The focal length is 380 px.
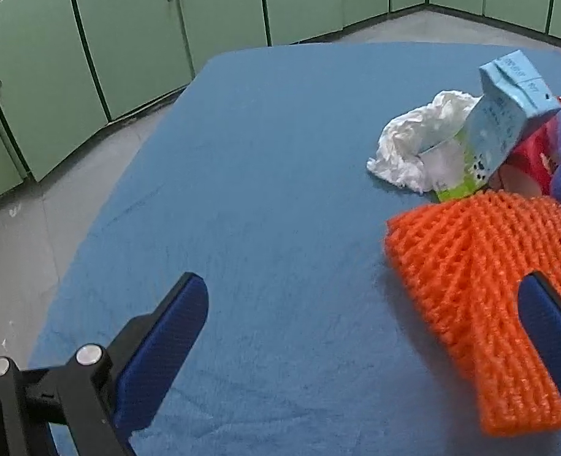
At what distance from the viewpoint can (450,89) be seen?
1.214 feet

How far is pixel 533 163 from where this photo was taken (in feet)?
0.624

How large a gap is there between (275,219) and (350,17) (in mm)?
2007

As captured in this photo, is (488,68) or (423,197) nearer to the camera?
(488,68)

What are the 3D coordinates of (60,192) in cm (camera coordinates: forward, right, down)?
(129.7, -87.7, -10.2)

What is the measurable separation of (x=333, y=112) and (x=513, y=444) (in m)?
0.338

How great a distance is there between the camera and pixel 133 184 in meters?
0.349

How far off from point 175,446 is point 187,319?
12.3 cm

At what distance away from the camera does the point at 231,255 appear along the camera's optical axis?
0.266 metres

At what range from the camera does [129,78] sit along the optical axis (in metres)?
1.407

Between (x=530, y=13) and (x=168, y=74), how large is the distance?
81.05 inches

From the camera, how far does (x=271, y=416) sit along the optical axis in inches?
7.16

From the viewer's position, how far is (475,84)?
370 millimetres

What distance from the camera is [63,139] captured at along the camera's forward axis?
4.339 ft

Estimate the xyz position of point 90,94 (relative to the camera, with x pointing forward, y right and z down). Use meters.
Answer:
(1.316, -0.795, -0.491)

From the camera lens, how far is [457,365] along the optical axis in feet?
0.542

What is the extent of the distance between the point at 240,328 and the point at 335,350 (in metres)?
0.059

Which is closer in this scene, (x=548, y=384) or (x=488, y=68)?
(x=548, y=384)

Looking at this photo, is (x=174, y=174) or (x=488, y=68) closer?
(x=488, y=68)

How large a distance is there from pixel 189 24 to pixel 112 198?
4.546ft

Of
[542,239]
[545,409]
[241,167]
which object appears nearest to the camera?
[545,409]

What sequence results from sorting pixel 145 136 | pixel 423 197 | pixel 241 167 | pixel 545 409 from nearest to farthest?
pixel 545 409, pixel 423 197, pixel 241 167, pixel 145 136

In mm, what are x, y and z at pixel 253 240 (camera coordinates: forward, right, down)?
(273, -20, 9)
